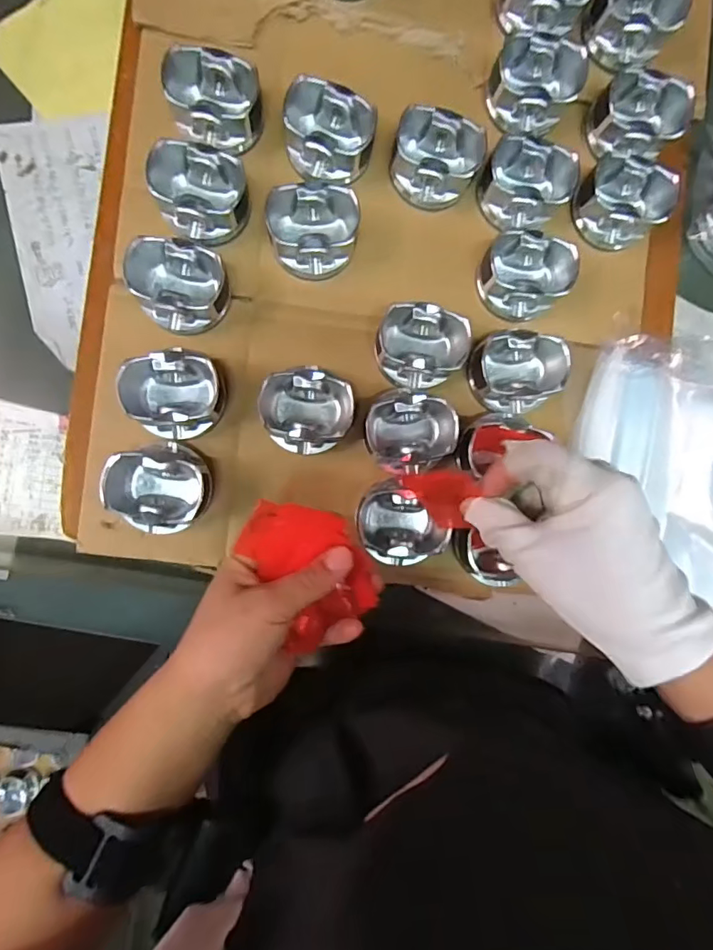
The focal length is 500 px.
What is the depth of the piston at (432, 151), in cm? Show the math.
Edges: (436, 107), (436, 211)
True size: about 8.7 cm
Apparent size = 211 - 107 = 104 px
Distance = focal length * true size / apparent size = 500 * 8.7 / 104 = 41.8 cm
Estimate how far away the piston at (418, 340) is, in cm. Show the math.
Edges: (375, 344), (472, 344)
True size: about 7.9 cm
Apparent size = 472 - 375 = 97 px
Distance = focal length * true size / apparent size = 500 * 7.9 / 97 = 40.7 cm
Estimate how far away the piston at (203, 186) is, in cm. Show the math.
Edges: (202, 146), (202, 245)
True size: about 7.8 cm
Apparent size = 245 - 146 = 99 px
Distance = focal length * true size / apparent size = 500 * 7.8 / 99 = 39.4 cm
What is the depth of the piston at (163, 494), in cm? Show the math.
Edges: (99, 488), (213, 488)
True size: about 8.8 cm
Apparent size = 213 - 99 = 114 px
Distance = focal length * true size / apparent size = 500 * 8.8 / 114 = 38.6 cm
